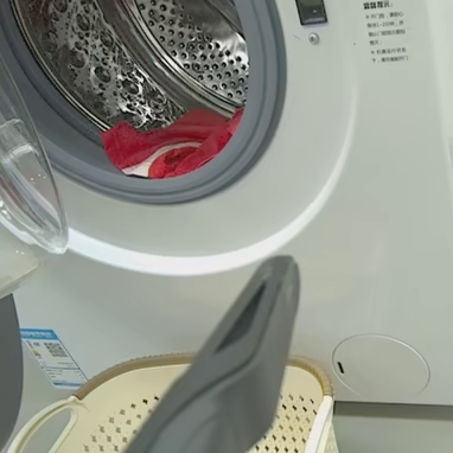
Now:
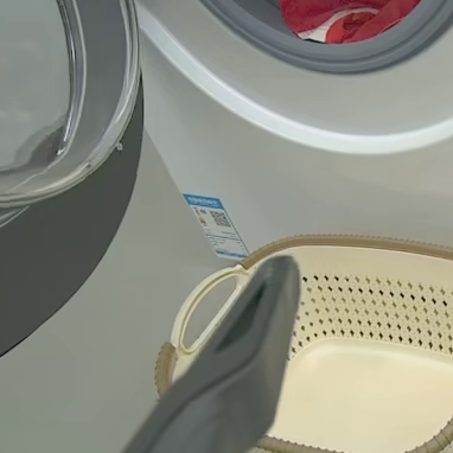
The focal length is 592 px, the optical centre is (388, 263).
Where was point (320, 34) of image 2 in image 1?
[143, 170]
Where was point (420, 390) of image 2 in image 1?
out of view
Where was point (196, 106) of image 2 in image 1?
hidden
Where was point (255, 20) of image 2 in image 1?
[79, 158]
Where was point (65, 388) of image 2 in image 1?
out of view
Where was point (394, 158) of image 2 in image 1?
[223, 274]
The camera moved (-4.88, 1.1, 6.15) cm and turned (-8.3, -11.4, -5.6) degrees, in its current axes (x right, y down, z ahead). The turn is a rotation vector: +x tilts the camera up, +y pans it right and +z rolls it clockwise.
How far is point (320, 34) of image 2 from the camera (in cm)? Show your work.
Same point in image 1: (143, 170)
Lens distortion: small
With the camera's turn undone = (143, 170) rotated by (8.3, 11.4, 5.6) degrees = (280, 70)
Disparity in x = 280 − 320 = -40 px
Pixels from centre = 280 − 388 = -108 px
Depth = (focal length × move right − pixels from centre × move ahead) / disparity = (592 × (-4.88) − (-108) × 6.15) / (-40) = (-2888.96 − (-664.2)) / (-40) = -2224.76 / (-40) = 55.6 cm
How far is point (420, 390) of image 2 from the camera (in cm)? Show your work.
Same point in image 1: out of view, so can't triangulate
Estimated depth ≈ 62.9 cm
